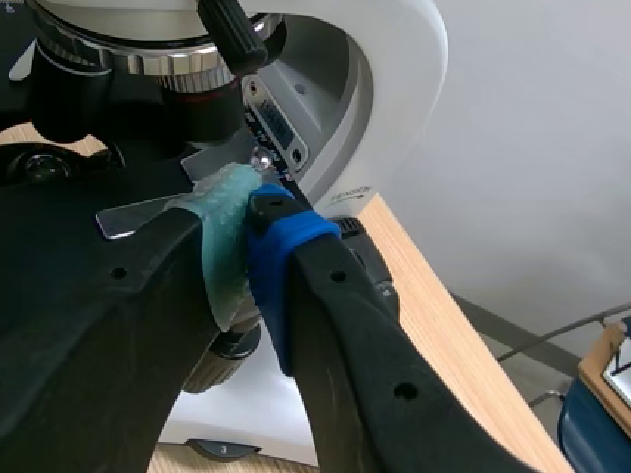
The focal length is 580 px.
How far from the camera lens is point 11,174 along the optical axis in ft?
0.565

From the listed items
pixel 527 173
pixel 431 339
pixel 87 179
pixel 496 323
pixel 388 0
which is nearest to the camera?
pixel 388 0

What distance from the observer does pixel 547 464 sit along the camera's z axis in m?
0.448

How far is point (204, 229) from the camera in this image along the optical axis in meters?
0.112

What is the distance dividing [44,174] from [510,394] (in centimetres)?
41.0

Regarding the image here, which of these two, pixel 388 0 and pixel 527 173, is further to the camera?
pixel 527 173

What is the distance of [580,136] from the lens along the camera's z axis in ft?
3.672

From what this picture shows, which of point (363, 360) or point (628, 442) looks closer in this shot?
point (363, 360)

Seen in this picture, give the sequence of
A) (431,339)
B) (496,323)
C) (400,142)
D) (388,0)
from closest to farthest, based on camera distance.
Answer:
(388,0), (400,142), (431,339), (496,323)

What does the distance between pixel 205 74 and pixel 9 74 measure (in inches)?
3.17

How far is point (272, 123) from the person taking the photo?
0.242 meters

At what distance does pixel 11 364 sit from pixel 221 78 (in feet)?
0.318

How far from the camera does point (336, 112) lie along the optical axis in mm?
214

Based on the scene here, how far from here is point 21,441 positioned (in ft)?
0.202

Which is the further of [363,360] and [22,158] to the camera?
[22,158]

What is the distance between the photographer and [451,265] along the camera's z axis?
1443 millimetres

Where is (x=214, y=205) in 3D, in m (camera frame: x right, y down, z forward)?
(-0.021, -0.006, 0.118)

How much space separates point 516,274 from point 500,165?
32.9cm

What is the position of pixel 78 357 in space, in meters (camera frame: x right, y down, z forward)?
(-0.030, 0.015, 0.072)

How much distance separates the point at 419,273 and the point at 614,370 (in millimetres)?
681

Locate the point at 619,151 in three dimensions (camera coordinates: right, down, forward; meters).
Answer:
(0.594, -0.167, 1.124)

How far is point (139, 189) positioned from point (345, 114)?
7.8 centimetres

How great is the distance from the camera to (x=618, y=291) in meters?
1.362
